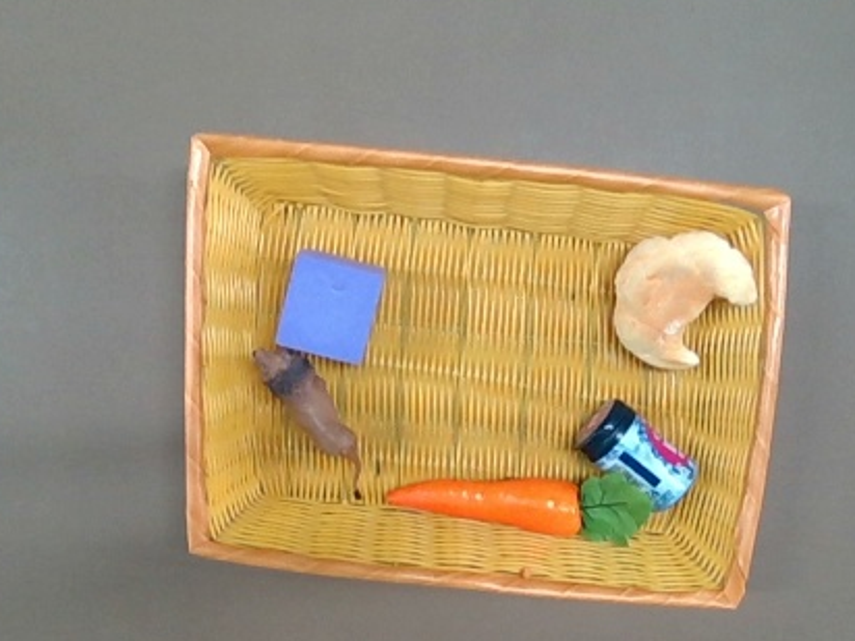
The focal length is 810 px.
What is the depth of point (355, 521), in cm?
59.1
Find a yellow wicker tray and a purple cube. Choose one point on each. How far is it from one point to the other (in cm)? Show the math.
Yellow wicker tray: at (497, 355), depth: about 59.4 cm
Purple cube: at (331, 310), depth: about 52.9 cm
Gap across the image: about 11.6 cm
Depth gap = 59.4 - 52.9 = 6.5 cm
Distance = sqrt(gap across the image^2 + depth gap^2) = sqrt(11.6^2 + 6.5^2) = 13.3 cm
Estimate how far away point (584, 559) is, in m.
0.580
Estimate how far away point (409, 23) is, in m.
0.563
